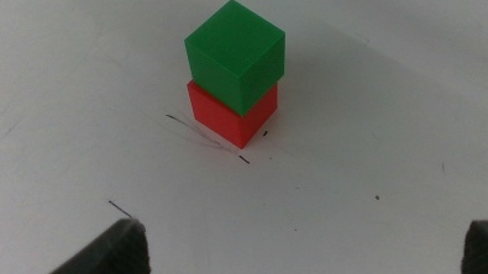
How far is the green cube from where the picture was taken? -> 0.372 metres
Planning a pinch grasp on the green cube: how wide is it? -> 0.067 metres
